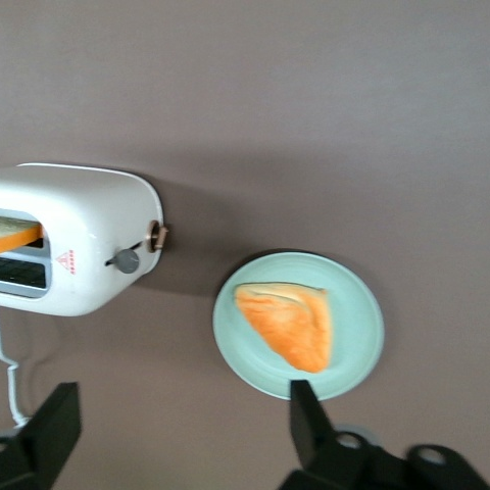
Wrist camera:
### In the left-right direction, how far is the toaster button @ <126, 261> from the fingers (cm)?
7.3 centimetres left

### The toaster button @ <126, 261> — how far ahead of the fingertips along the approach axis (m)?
0.221 metres

